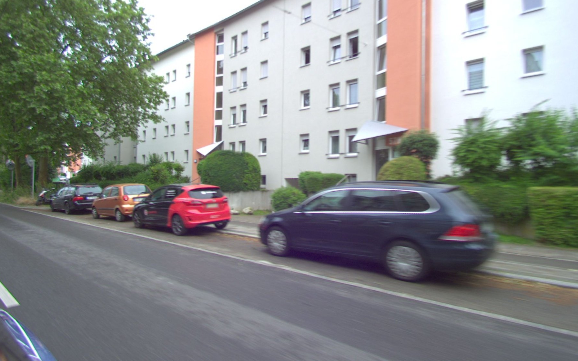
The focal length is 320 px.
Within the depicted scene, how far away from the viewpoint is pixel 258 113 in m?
22.5

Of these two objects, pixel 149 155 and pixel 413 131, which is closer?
pixel 413 131

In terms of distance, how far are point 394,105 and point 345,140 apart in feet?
11.0

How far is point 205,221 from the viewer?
29.8 ft

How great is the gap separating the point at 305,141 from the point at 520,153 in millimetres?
11954

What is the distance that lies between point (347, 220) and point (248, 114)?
62.3ft

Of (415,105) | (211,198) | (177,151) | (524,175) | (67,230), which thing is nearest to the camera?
(211,198)

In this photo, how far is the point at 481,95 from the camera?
14.8 m

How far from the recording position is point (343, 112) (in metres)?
18.1

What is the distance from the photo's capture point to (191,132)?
29.6 meters

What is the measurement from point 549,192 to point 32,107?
23364 mm

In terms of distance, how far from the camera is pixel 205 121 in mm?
25670

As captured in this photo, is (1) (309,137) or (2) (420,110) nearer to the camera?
(2) (420,110)

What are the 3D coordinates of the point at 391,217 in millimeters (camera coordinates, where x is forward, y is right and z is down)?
(5007, 1577, 559)

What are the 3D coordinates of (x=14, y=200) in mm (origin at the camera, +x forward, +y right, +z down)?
(22161, -19311, 1376)

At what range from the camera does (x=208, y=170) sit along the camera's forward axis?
19.5 m

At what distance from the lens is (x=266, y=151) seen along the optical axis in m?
21.9

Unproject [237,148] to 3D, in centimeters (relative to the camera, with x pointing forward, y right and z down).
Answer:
(2390, -385, -230)

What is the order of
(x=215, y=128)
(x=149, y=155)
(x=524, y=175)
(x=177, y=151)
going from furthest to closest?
(x=149, y=155) > (x=177, y=151) > (x=215, y=128) > (x=524, y=175)

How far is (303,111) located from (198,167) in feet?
26.1

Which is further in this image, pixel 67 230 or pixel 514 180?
pixel 514 180

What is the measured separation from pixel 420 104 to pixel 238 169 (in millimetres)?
10395

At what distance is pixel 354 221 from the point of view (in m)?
5.36
